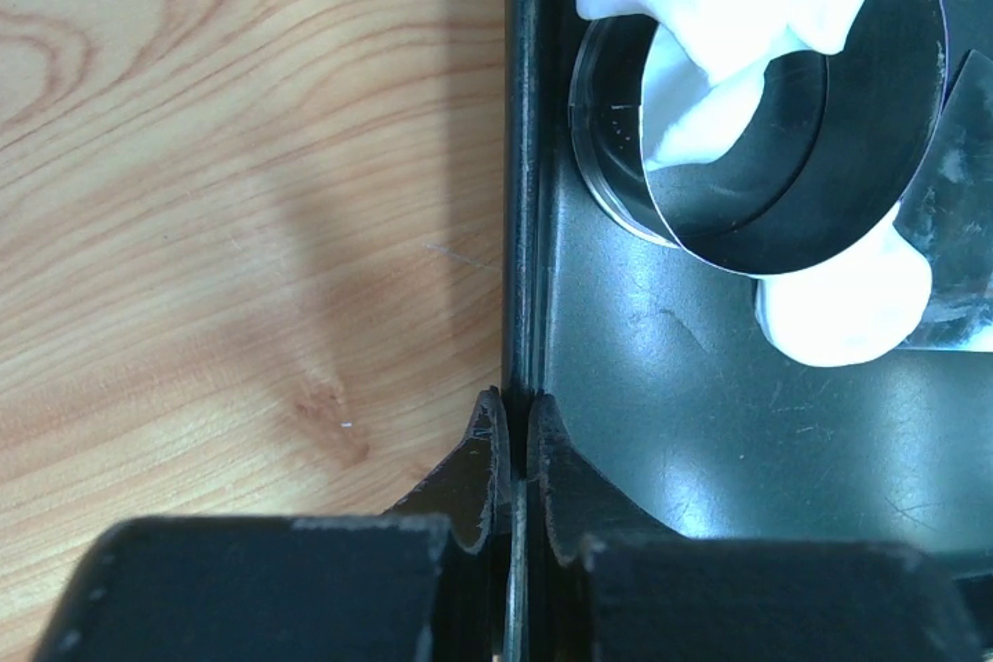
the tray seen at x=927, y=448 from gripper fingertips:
14 cm
